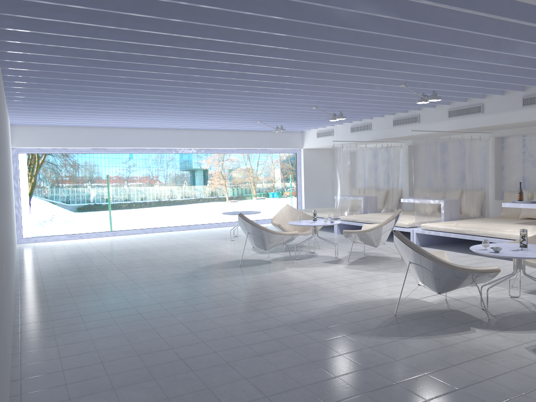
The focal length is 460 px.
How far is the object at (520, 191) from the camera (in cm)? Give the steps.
Endpoints: (520, 181), (520, 201)
Physical size: about 30.1 cm
Apparent size = 201 - 181 = 20 px
Distance from the camera = focal length * physical size / apparent size = 460 * 30.1 / 20 = 692.3 cm
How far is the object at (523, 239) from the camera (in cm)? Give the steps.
Endpoints: (523, 228), (523, 248)
Physical size: about 17.8 cm
Apparent size = 248 - 228 = 20 px
Distance from the camera = focal length * physical size / apparent size = 460 * 17.8 / 20 = 409.4 cm
